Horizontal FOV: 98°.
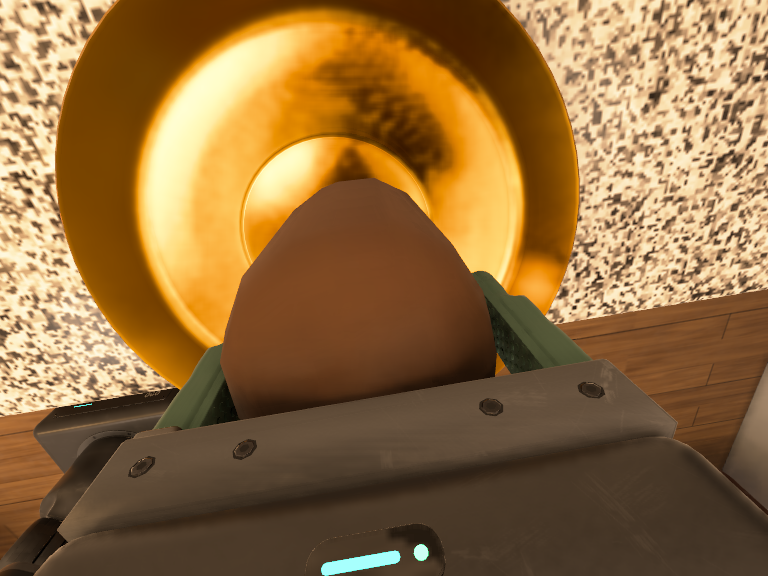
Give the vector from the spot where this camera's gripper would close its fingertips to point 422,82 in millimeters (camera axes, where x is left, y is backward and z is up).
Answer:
(-33, -59, 145)

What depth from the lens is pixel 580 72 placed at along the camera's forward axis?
0.793 ft

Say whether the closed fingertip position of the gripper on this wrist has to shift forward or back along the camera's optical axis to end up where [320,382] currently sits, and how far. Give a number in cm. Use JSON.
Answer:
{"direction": "back", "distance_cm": 8.5}

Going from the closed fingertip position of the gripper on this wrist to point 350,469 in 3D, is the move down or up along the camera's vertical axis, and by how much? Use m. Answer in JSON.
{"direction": "down", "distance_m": 0.023}

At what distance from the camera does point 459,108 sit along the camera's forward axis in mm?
230

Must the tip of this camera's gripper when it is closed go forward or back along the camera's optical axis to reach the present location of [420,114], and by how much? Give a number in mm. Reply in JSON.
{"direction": "forward", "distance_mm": 69}

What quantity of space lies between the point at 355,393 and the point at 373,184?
0.382ft

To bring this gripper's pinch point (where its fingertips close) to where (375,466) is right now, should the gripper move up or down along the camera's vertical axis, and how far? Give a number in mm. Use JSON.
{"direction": "down", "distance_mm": 22}

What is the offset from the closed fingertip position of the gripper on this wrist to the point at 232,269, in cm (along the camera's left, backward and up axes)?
(11.5, -10.8, 2.5)

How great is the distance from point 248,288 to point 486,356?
0.070m

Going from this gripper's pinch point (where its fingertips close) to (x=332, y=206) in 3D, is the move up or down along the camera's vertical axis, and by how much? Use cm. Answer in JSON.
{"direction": "up", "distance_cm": 4.0}

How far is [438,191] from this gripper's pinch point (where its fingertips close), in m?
0.137

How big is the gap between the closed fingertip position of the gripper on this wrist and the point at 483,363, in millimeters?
79

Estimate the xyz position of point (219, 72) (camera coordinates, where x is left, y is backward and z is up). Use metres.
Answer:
(0.103, -0.210, 0.135)

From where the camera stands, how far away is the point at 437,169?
0.824ft

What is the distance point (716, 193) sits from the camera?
288 mm

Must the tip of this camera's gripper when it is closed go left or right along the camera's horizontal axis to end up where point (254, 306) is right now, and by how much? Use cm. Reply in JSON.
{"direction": "left", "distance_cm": 2.6}

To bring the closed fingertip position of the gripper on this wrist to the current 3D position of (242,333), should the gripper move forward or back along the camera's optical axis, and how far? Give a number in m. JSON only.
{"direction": "back", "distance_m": 0.076}

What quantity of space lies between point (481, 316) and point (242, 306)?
66 millimetres

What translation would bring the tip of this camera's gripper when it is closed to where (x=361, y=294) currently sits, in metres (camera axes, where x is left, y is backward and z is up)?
(-0.002, 0.082, 0.008)
